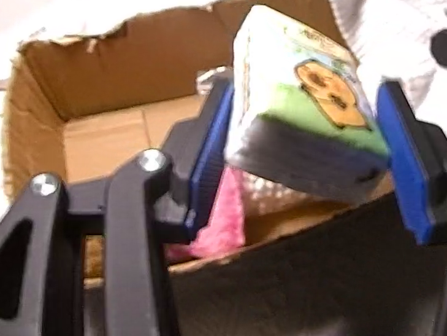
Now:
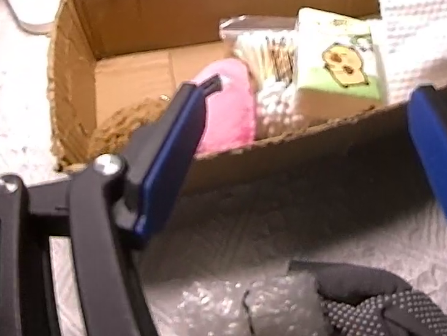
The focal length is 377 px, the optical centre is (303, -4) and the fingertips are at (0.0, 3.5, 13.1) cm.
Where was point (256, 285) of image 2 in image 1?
out of view
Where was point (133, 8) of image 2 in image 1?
[96, 66]
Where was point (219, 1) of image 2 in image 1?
[195, 50]
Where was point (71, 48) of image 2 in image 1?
[30, 120]
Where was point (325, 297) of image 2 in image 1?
out of view
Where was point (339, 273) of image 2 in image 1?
out of view
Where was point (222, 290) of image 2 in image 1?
out of view
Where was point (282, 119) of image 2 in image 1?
[273, 193]
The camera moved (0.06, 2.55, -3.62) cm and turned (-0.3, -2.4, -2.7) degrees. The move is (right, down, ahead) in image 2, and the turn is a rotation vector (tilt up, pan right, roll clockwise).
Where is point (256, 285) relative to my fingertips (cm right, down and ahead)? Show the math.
Match in image 1: out of view, so can't triangulate
Estimated depth ~ 12.5 cm
Right of the camera ~ -2.0 cm
Down from the camera ~ 12.3 cm
From the fingertips = (right, down, depth) - fingertips = (-2.0, 12.3, 12.5) - (0.0, 3.5, 13.1) = (-2.0, 8.8, -0.6) cm
Between the fingers? no
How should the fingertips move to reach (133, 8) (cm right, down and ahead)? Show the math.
Match in image 1: (96, 66)
Lens distortion: too large to triangulate
Estimated depth ~ 22.8 cm
Right of the camera ~ -11.1 cm
Down from the camera ~ 0.8 cm
From the fingertips = (right, down, depth) - fingertips = (-11.1, 0.8, 22.8) - (0.0, 3.5, 13.1) = (-11.1, -2.7, 9.7) cm
Between the fingers? no
